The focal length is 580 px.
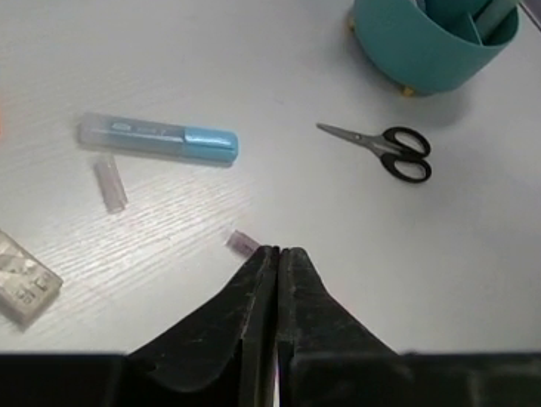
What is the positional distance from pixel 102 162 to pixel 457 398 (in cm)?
41.0

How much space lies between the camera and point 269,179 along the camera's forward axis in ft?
1.535

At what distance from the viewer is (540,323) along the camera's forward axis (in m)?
0.514

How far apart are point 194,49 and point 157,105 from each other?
0.233 ft

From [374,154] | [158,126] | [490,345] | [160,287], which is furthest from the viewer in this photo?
[374,154]

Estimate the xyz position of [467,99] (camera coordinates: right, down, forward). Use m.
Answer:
(0.213, -0.112, 0.611)

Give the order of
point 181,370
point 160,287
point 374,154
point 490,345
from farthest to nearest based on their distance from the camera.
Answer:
point 374,154 → point 490,345 → point 160,287 → point 181,370

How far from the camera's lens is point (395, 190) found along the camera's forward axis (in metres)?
0.515

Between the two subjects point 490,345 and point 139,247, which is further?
point 490,345

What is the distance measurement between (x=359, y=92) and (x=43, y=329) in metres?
0.347

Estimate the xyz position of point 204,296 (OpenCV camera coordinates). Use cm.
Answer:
(-4.5, 6.4, 40.6)

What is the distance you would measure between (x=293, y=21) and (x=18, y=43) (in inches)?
9.84

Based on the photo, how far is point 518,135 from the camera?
61.9 cm

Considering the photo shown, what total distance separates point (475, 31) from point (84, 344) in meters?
0.414

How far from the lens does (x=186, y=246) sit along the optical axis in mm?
417

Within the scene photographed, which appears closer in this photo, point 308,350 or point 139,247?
point 308,350

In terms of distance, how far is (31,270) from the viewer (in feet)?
1.169

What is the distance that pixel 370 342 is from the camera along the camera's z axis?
86mm

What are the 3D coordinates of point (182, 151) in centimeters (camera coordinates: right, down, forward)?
(-6.6, -3.9, 44.0)

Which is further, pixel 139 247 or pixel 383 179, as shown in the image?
pixel 383 179

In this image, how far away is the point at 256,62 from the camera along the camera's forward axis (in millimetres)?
517

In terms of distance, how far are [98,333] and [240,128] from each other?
19.9cm

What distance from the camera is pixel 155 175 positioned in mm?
431
